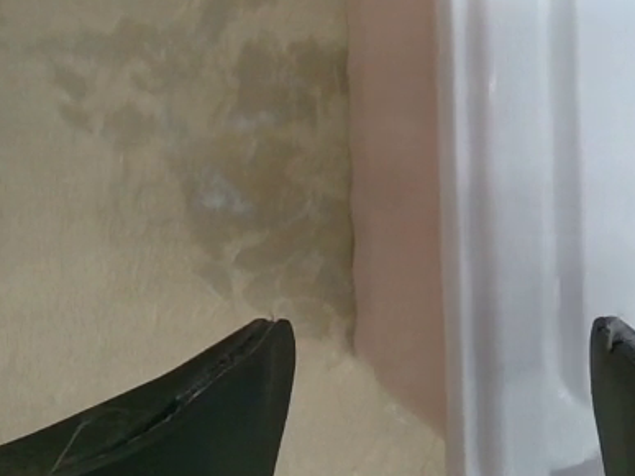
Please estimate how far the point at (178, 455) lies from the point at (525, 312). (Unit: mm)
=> 104 millimetres
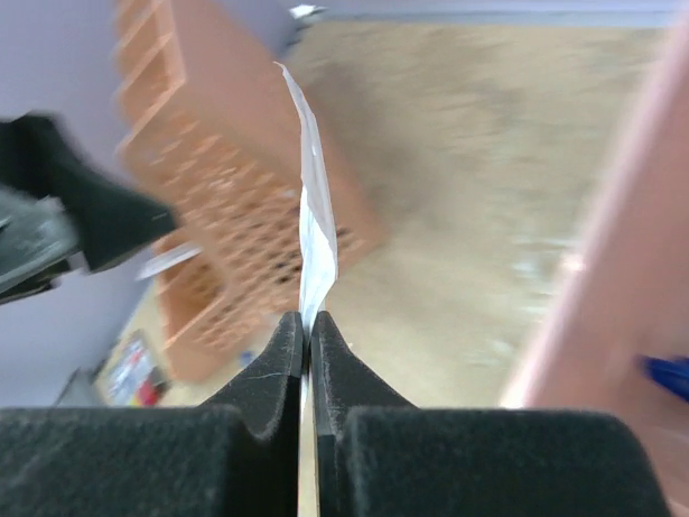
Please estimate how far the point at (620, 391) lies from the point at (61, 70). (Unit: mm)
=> 743 millimetres
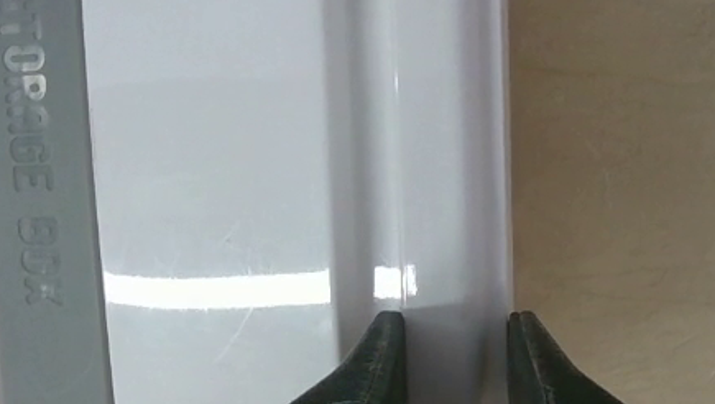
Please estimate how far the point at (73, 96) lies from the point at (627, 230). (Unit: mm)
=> 198 millimetres
